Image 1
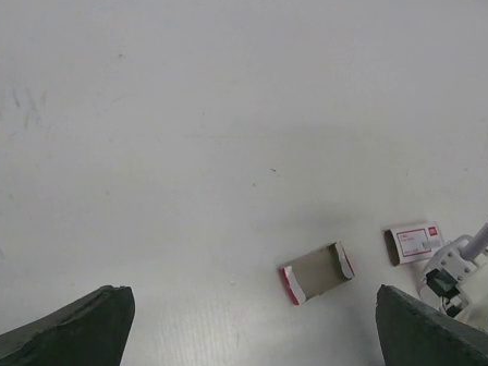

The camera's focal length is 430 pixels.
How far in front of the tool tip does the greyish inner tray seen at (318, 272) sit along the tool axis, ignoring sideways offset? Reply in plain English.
Something like 0.162 metres.
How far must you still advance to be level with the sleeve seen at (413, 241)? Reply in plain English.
0.213 metres forward.
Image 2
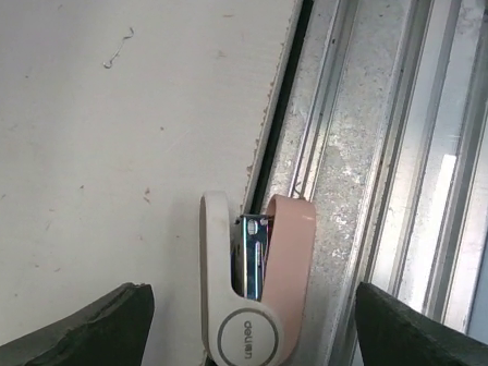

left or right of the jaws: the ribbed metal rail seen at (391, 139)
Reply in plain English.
The answer is right.
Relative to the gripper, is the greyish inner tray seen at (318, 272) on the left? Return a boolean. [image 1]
false
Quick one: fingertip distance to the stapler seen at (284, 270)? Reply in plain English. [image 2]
About 0.015 metres.
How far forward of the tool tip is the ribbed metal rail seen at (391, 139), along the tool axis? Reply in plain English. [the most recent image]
That'd be 0.062 metres.
